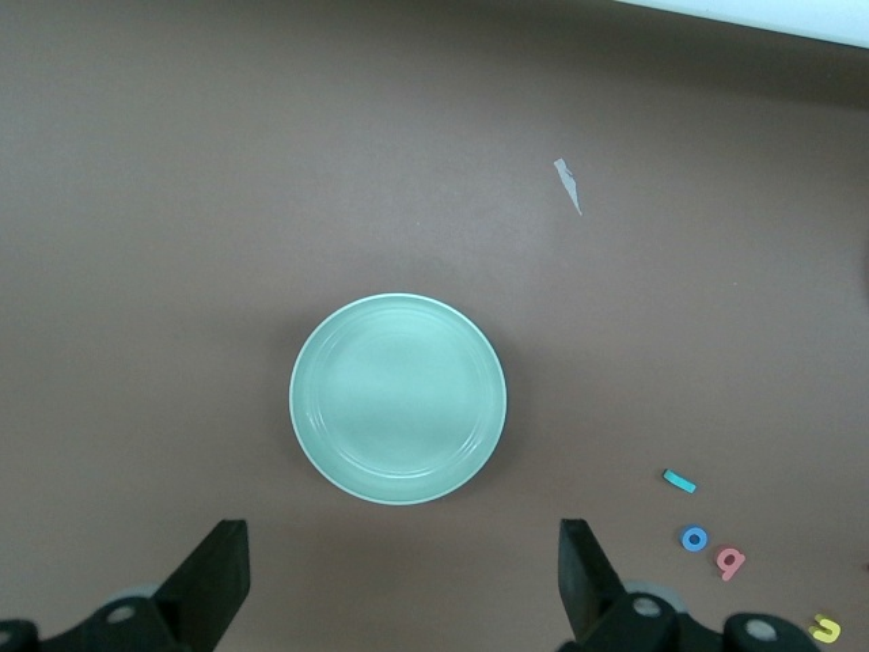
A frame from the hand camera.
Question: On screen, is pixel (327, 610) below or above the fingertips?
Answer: below

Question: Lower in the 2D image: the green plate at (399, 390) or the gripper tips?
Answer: the gripper tips

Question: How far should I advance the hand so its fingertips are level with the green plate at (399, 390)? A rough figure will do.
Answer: roughly 336 mm

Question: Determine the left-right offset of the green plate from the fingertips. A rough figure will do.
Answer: left: 27 mm

